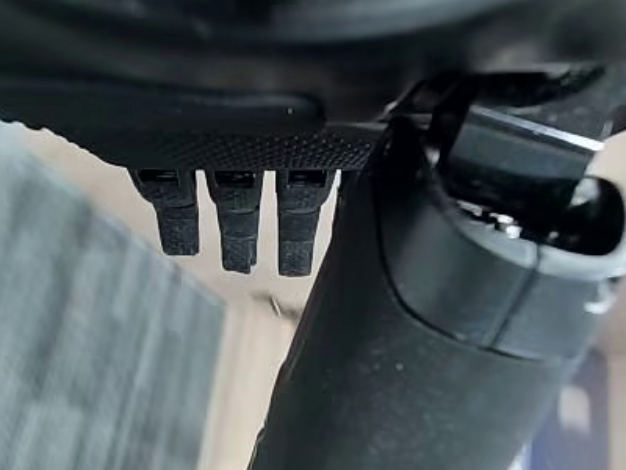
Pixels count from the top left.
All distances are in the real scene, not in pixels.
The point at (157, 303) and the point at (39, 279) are 0.170 m apart.
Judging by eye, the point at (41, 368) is 0.597 m from the camera.
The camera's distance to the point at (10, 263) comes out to 0.589 m.
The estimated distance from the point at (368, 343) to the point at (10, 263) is 0.668 m.
